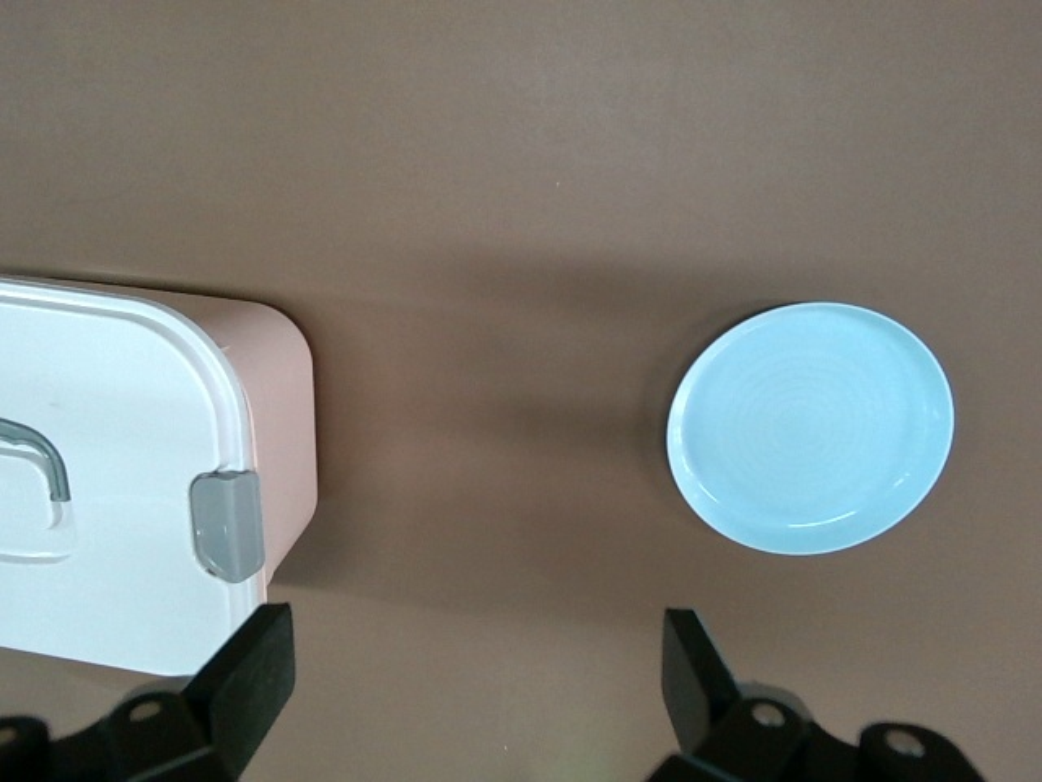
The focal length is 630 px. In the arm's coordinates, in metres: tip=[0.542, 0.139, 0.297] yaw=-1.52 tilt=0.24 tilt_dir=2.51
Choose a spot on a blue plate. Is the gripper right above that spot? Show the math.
Blue plate: pixel (809, 427)
Going straight down, the gripper lands at: (570, 351)
Error right in the image ~ 0.169 m
Error up in the image ~ -0.050 m
Image right, in the arm's axes = (cos(yaw), sin(yaw)) = (cos(-1.52), sin(-1.52)) = (0.051, -0.999)
Image up, in the arm's axes = (-sin(yaw), cos(yaw)) = (0.999, 0.051)
Move = error right * image right + error up * image up = 0.169 * (0.051, -0.999) + (-0.050) * (0.999, 0.051) = (-0.041, -0.171) m
Goal = tip + move = (0.542, 0.139) + (-0.041, -0.171) = (0.501, -0.032) m
Distance to move = sqrt((-0.041)**2 + (-0.171)**2) = 0.176 m
Lined up (within 0.02 m)? 0.176 >= 0.02, so no
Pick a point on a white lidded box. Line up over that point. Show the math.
White lidded box: pixel (147, 489)
Going straight down, the gripper lands at: (570, 351)
Error right in the image ~ -0.224 m
Error up in the image ~ -0.048 m
Image right, in the arm's axes = (cos(yaw), sin(yaw)) = (cos(-1.52), sin(-1.52)) = (0.051, -0.999)
Image up, in the arm's axes = (-sin(yaw), cos(yaw)) = (0.999, 0.051)
Move = error right * image right + error up * image up = -0.224 * (0.051, -0.999) + (-0.048) * (0.999, 0.051) = (-0.059, 0.221) m
Goal = tip + move = (0.542, 0.139) + (-0.059, 0.221) = (0.483, 0.360) m
Distance to move = sqrt((-0.059)**2 + 0.221**2) = 0.229 m
Lined up before moving (within 0.02 m)? 0.229 >= 0.02, so no
